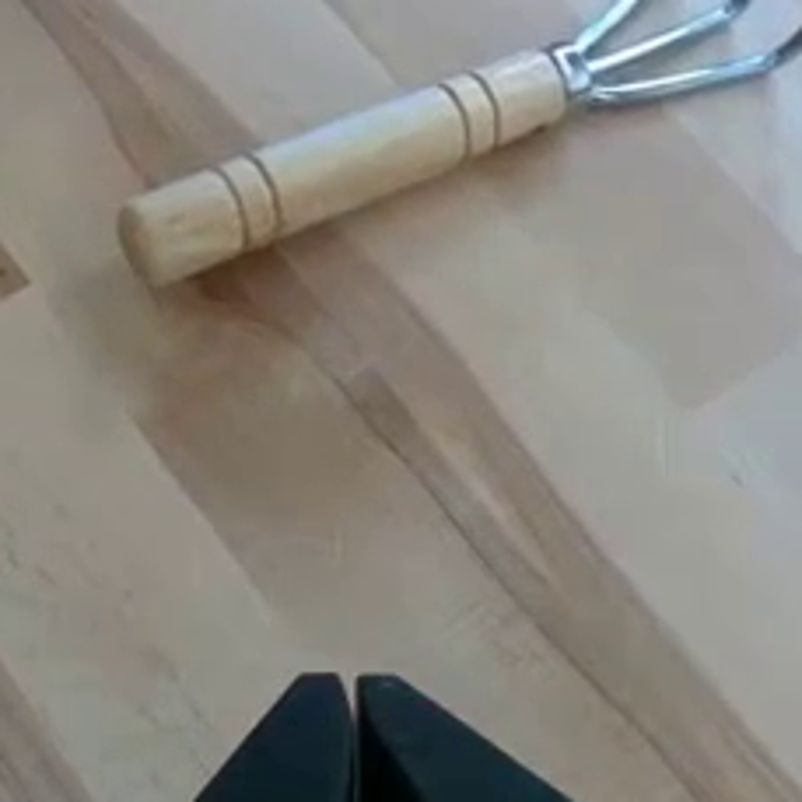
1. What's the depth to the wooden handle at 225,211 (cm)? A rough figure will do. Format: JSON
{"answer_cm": 20}
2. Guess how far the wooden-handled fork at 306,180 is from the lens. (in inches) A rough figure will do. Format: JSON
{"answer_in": 8}
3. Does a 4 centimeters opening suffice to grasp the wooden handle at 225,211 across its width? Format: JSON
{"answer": true}
